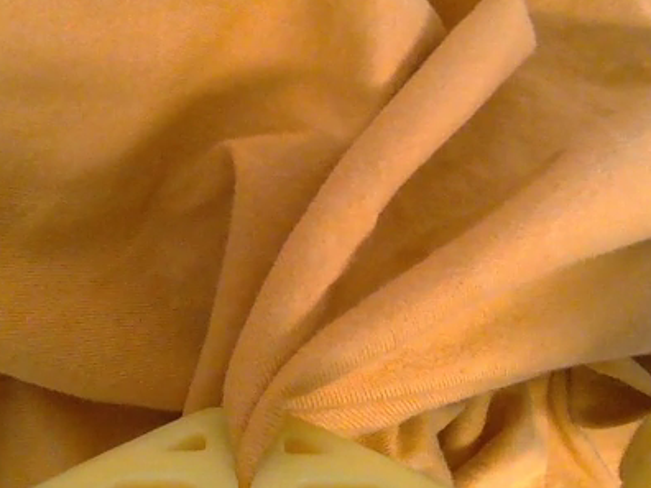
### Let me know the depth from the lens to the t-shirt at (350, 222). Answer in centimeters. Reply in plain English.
The estimated depth of the t-shirt at (350, 222) from the camera is 10.3cm.

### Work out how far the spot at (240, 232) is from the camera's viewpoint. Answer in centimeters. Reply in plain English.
Looking through the camera, the spot at (240, 232) is about 10.7cm away.

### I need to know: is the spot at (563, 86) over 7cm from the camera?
Yes

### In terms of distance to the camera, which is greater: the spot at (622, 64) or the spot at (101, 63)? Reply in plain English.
Comparing how far the spot at (622, 64) and the spot at (101, 63) are from the camera, the farther is the spot at (622, 64).

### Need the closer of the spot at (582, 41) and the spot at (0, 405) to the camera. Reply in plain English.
Weighing the spot at (582, 41) against the spot at (0, 405) for camera distance, the nearer is the spot at (0, 405).

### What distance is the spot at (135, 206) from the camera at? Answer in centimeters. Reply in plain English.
Seen from the camera, the spot at (135, 206) lies at a depth of 11.2cm.

